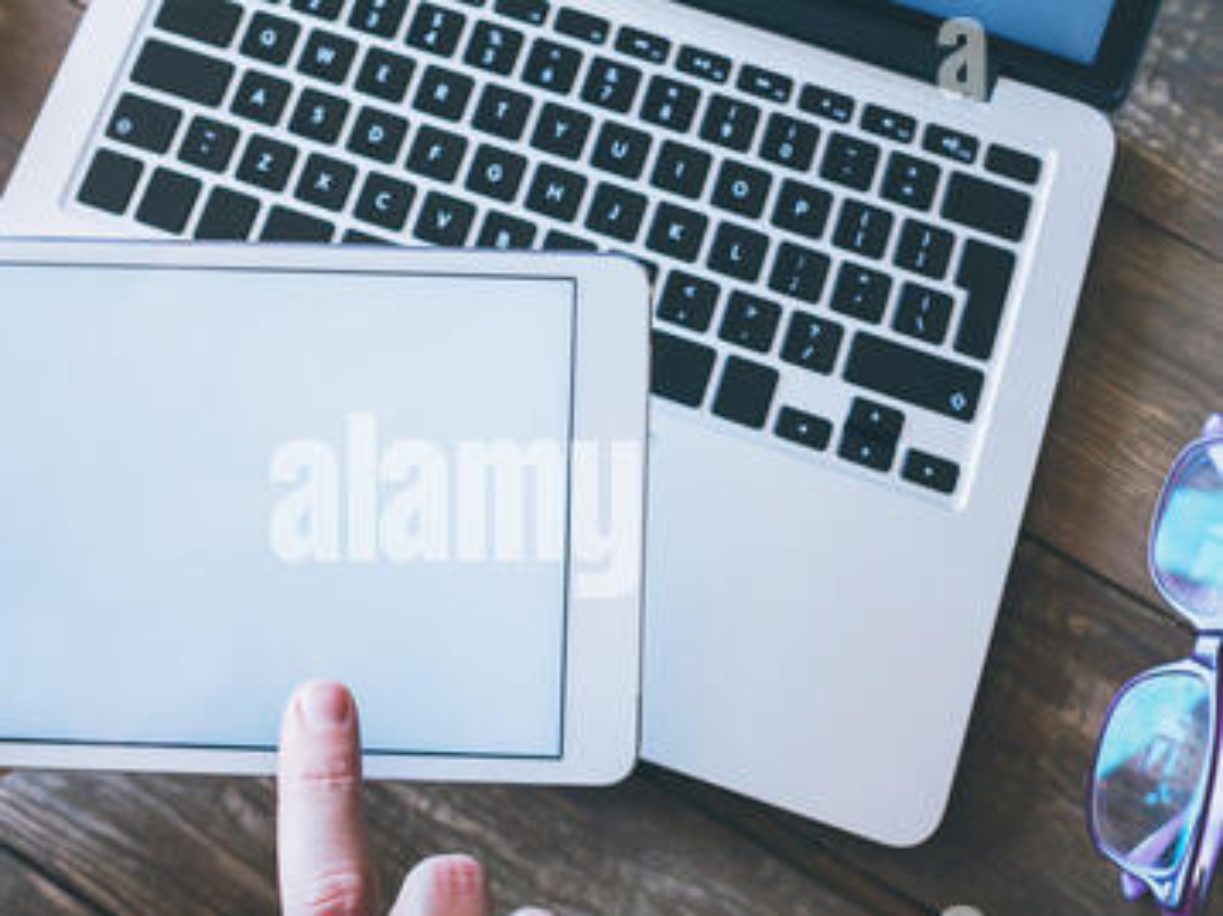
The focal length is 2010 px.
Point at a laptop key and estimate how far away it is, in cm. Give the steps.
Position in the image: (913, 377)
Edge pixels: (852, 353), (978, 398)
Span in the image = sqrt((978 - 852)^2 + (398 - 353)^2) = 134 px
Real span ≈ 3.9 cm
Distance from the camera = focal length * real span / span in the image = 2010 * 3.9 / 134 = 58.5 cm
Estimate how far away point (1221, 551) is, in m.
0.608
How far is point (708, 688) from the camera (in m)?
0.577
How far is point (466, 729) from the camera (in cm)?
55.4
